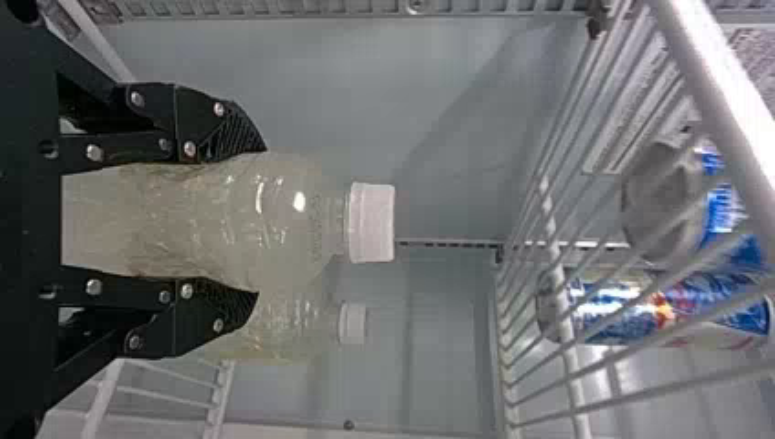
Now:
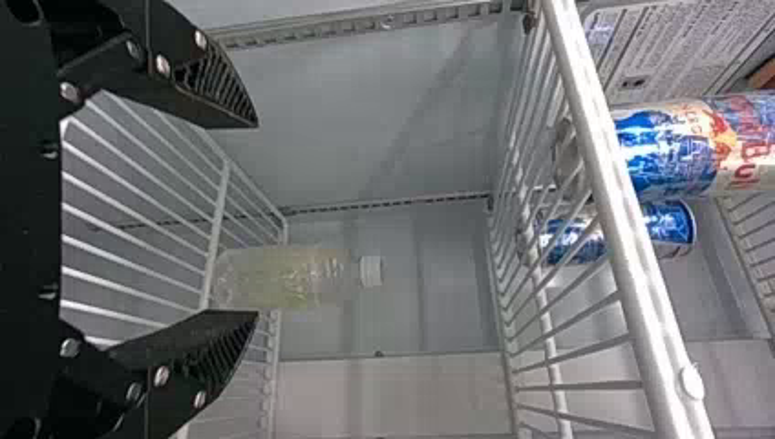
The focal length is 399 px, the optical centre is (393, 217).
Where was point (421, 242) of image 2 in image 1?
[414, 292]
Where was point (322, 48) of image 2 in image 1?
[329, 30]
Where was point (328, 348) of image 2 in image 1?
[287, 410]
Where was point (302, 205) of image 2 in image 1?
hidden
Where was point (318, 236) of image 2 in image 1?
hidden
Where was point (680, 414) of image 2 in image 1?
out of view
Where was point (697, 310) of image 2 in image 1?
[739, 413]
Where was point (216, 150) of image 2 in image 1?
hidden
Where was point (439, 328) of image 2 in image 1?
[426, 400]
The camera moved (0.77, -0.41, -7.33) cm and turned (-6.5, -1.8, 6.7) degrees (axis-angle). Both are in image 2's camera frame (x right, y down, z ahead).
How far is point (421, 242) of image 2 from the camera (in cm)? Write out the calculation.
Same point in image 1: (414, 292)
Lens distortion: small
With the camera's turn undone = (414, 292) rotated by (6.5, 1.8, -6.7) degrees = (432, 243)
Parallax in x = 432 - 421 = 11 px
Pixels from centre = 432 - 393 = 39 px
Depth = (focal length * move right - pixels from centre * move ahead) / parallax = (399 * 0.77 - 39 * (-7.33)) / 11 = (307.23 - (-285.87)) / 11 = 593.1 / 11 = 53.9 cm
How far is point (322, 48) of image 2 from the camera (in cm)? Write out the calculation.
Same point in image 1: (329, 30)
Lens distortion: small
With the camera's turn undone = (329, 30) rotated by (6.5, 1.8, -6.7) degrees = (313, -18)
Parallax in y = -18 - 48 = -66 px
Pixels from centre = -18 - 217 = -235 px
Depth = (focal length * move down - pixels from centre * move ahead) / parallax = (399 * (-0.41) - (-235) * (-7.33)) / (-66) = (-163.59 - 1722.55) / (-66) = -1886.14 / (-66) = 28.6 cm
